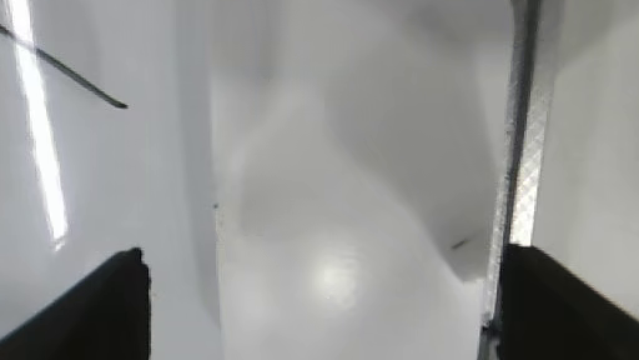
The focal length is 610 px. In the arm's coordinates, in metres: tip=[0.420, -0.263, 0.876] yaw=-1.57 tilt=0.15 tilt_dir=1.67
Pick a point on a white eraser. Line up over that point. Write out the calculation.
White eraser: at (356, 195)
Where the gripper would land: (331, 242)
Offset right in the image ≈ 0.005 m
Offset up in the image ≈ 0.011 m
Image right, in the arm's axes = (cos(yaw), sin(yaw)) = (cos(-1.57), sin(-1.57)) = (0.001, -1.000)
Image up, in the arm's axes = (-sin(yaw), cos(yaw)) = (1.000, 0.001)
Move = offset right × image right + offset up × image up = 0.005 × (0.001, -1.000) + 0.011 × (1.000, 0.001) = (0.011, -0.005) m
Target = tip + move = (0.420, -0.263) + (0.011, -0.005) = (0.431, -0.268) m
Length of the move = √(0.011² + (-0.005)²) = 0.012 m
Already lined up (within 0.02 m)? 0.012 < 0.02, so yes
